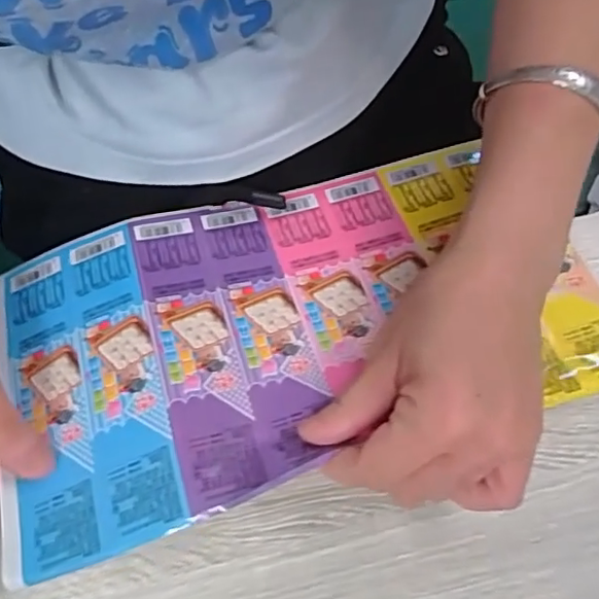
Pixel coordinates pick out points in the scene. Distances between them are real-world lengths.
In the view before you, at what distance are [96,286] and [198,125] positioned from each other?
0.349 feet

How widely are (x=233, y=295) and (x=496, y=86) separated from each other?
0.173m

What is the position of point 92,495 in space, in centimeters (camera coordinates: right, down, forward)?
(-9.6, 8.9, 28.1)

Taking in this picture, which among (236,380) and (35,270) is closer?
(236,380)

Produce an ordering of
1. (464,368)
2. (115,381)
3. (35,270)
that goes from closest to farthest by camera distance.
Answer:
(464,368), (115,381), (35,270)

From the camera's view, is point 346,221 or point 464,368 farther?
point 346,221

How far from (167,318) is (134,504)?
0.093 metres

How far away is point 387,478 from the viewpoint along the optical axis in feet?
0.806

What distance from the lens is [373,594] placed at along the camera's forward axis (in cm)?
32.1

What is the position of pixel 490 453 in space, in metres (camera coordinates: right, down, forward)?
(0.074, 0.059, 0.248)

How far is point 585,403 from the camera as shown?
0.345 metres

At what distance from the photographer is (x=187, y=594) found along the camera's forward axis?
0.313 m

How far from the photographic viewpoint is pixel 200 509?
0.883 feet

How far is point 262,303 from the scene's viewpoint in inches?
13.12

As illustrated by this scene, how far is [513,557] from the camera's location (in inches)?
12.84

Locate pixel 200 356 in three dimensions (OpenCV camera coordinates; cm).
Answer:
(-5.2, 2.8, 30.9)

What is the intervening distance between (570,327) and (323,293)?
0.433 feet

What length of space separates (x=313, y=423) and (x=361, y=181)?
0.169m

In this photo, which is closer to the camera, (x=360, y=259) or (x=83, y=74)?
(x=83, y=74)

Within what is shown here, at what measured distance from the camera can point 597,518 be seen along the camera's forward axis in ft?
1.093

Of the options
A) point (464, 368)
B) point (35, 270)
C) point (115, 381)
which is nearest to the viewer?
point (464, 368)

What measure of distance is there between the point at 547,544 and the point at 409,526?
0.071 meters

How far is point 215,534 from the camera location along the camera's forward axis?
12.59 inches
